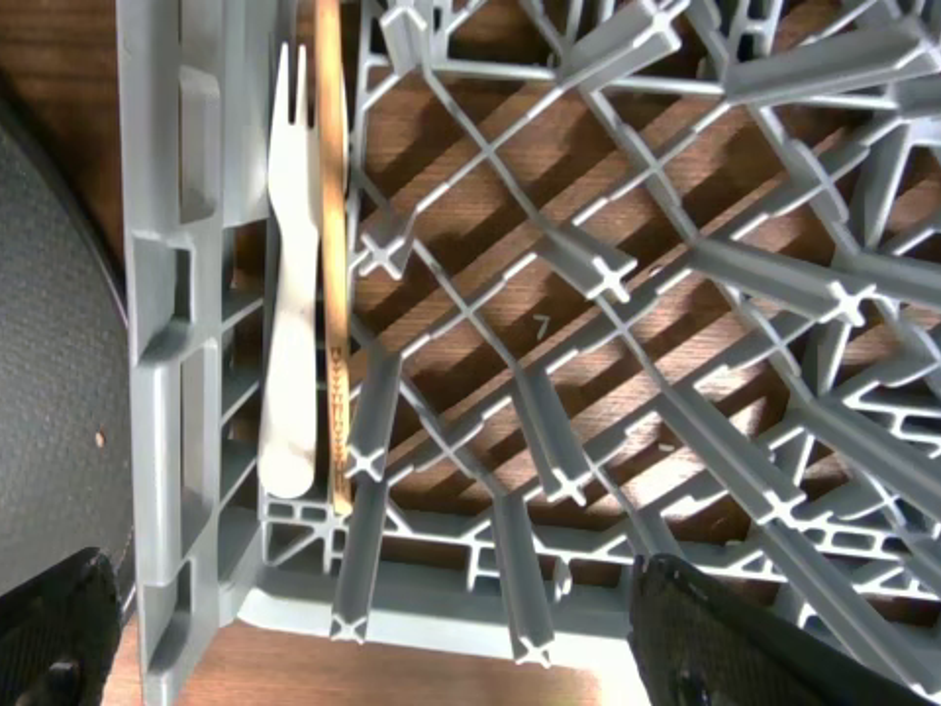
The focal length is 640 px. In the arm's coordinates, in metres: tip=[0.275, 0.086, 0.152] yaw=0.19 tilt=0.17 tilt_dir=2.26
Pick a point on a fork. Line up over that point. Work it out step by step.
Fork: at (289, 412)
Going straight down, the gripper lands at: (411, 336)
Gap right in the picture ≈ -0.045 m
Gap up in the picture ≈ -0.029 m
Picture right, in the arm's axes = (cos(yaw), sin(yaw)) = (cos(0.19), sin(0.19)) = (0.982, 0.189)
Picture up, in the arm's axes = (-sin(yaw), cos(yaw)) = (-0.189, 0.982)
Move = gap right · picture right + gap up · picture up = -0.045 · (0.982, 0.189) + (-0.029) · (-0.189, 0.982) = (-0.039, -0.037) m
New position = tip + move = (0.275, 0.086) + (-0.039, -0.037) = (0.236, 0.049) m
Length of the move = √((-0.039)² + (-0.037)²) = 0.054 m
Already lined up (within 0.02 m)? 0.054 ≥ 0.02, so no
